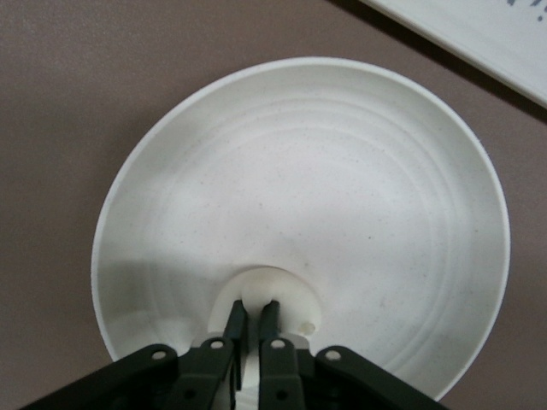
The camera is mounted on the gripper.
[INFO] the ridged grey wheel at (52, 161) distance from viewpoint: No ridged grey wheel in view
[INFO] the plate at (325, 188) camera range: 0.165 m
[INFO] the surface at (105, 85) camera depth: 0.148 m
